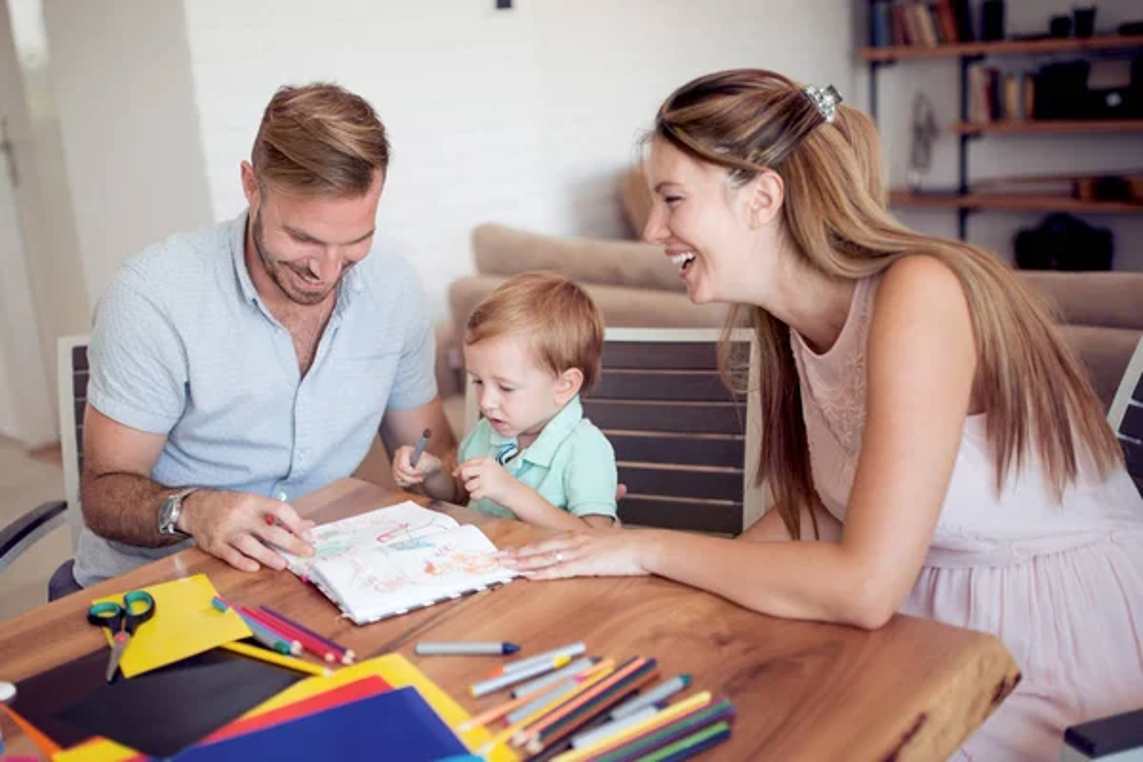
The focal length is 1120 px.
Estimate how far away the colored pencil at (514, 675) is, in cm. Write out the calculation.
Edges: (470, 692), (572, 656)
Physical size across the view ≈ 10.3 cm
Apparent size = √((572 - 470)² + (692 - 656)²) = 108 px
Depth = focal length × physical size / apparent size = 1120 × 10.3 / 108 = 106.8 cm
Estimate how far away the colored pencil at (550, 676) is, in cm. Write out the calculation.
Edges: (512, 697), (598, 658)
Physical size across the view ≈ 8.9 cm
Apparent size = √((598 - 512)² + (697 - 658)²) = 94 px
Depth = focal length × physical size / apparent size = 1120 × 8.9 / 94 = 106.0 cm
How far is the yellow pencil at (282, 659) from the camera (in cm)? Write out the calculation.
Edges: (226, 643), (330, 673)
Physical size across the view ≈ 11.1 cm
Apparent size = √((330 - 226)² + (673 - 643)²) = 108 px
Depth = focal length × physical size / apparent size = 1120 × 11.1 / 108 = 115.1 cm
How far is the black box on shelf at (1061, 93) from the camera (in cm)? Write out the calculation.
Edges: (1062, 61), (1061, 120)
Physical size across the view ≈ 29.7 cm
Apparent size = √((1062 - 1061)² + (120 - 61)²) = 59 px
Depth = focal length × physical size / apparent size = 1120 × 29.7 / 59 = 563.8 cm
